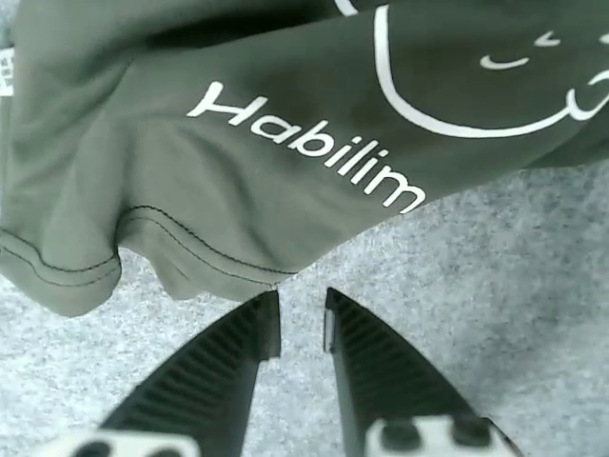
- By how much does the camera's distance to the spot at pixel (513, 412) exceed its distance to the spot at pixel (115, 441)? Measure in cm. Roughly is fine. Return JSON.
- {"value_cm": 17}
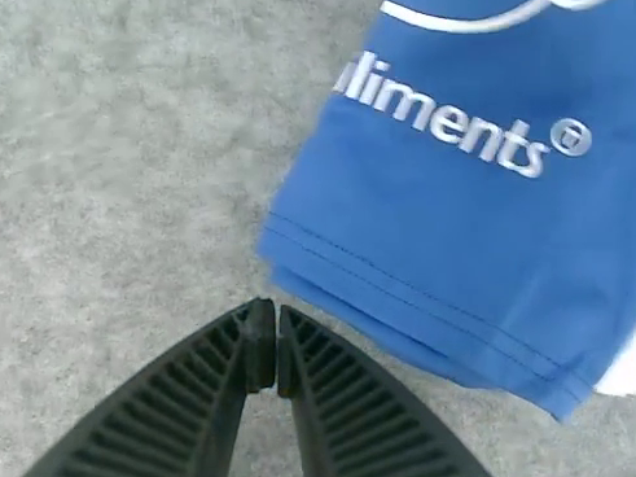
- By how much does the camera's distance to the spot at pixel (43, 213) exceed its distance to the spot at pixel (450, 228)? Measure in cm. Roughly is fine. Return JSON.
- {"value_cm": 4}
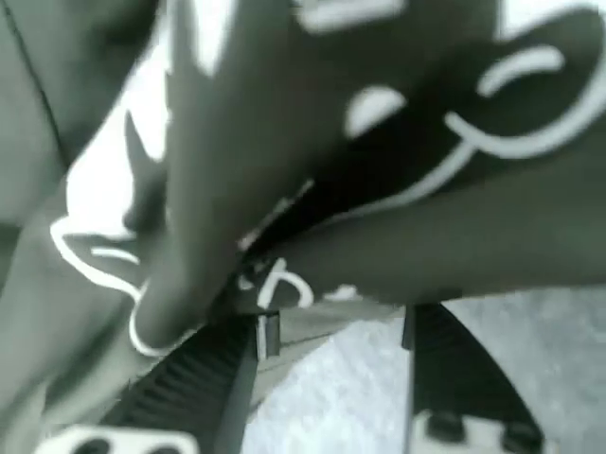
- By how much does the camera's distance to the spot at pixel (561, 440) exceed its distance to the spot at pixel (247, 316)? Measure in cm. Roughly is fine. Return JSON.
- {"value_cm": 6}
